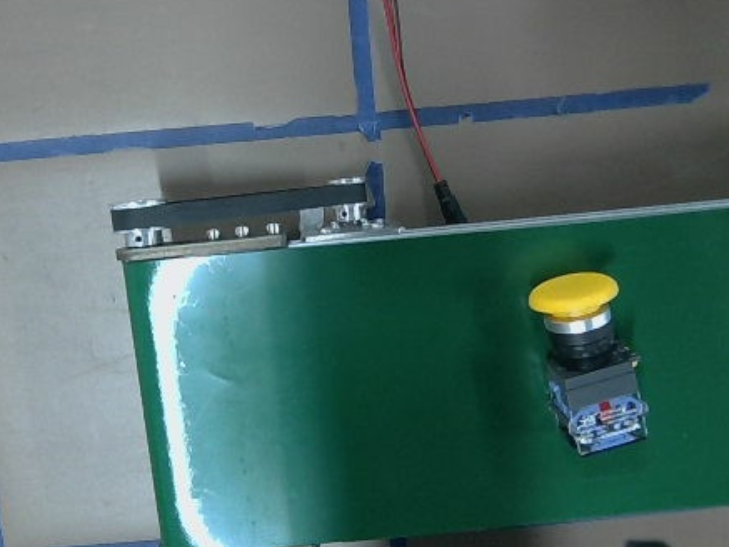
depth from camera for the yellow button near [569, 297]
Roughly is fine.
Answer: Roughly 344 mm.
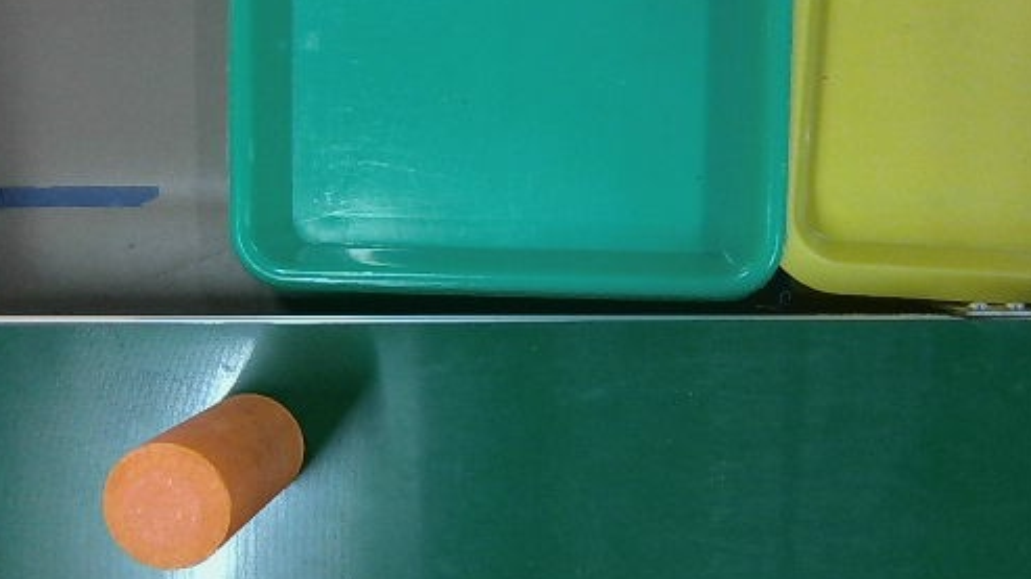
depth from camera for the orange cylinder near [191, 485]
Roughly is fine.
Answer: Roughly 328 mm.
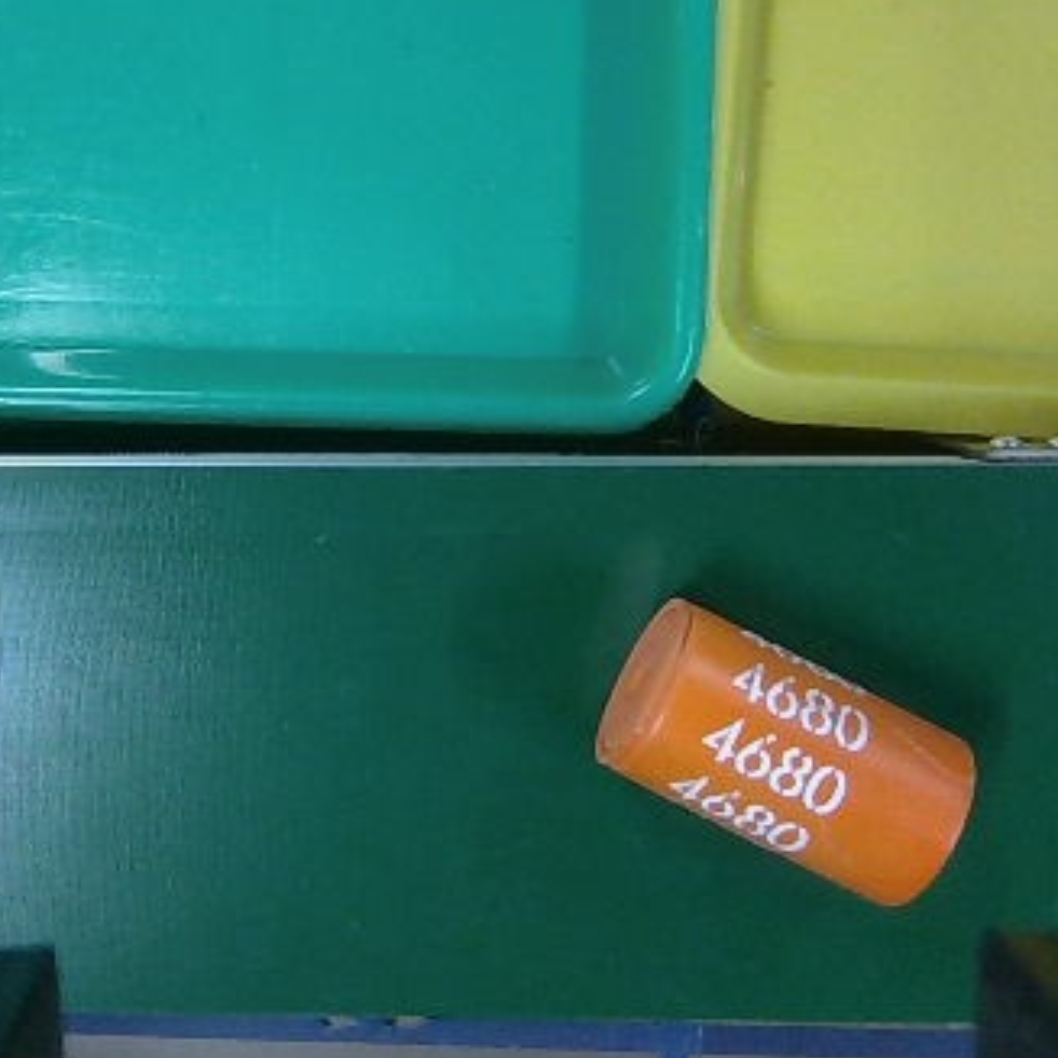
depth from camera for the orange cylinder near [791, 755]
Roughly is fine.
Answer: Roughly 364 mm.
